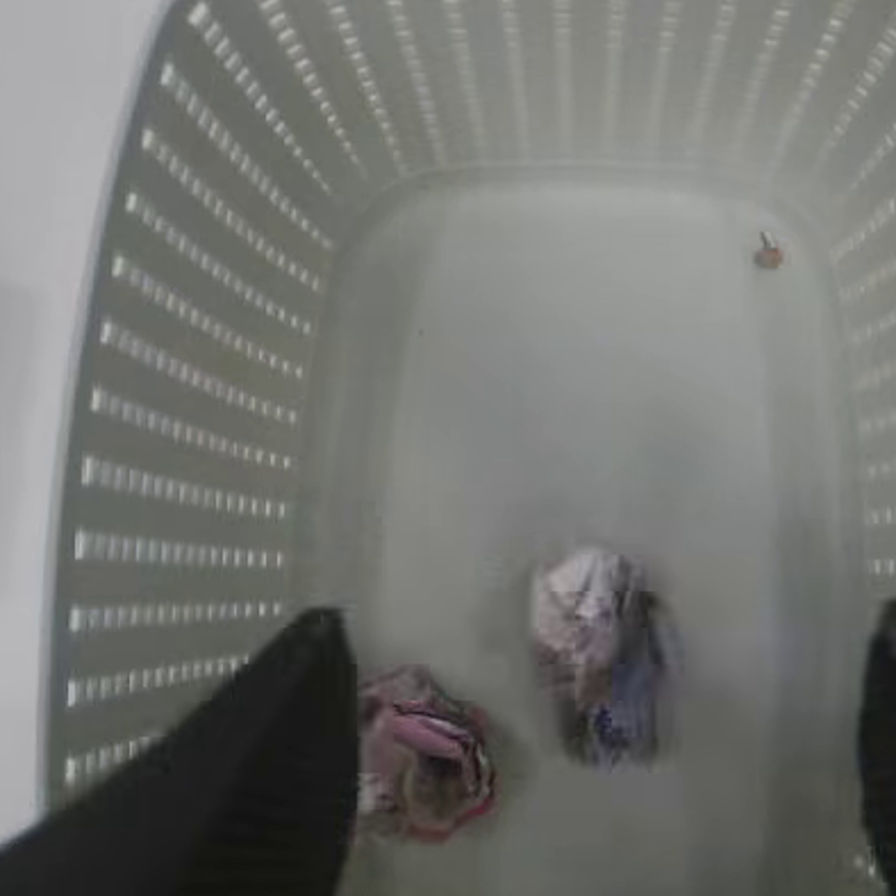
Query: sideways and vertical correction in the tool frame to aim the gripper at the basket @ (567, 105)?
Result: left 0.6 cm, then up 3.0 cm
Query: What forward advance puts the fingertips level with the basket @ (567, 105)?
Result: 15.5 cm
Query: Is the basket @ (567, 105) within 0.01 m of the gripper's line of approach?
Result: no
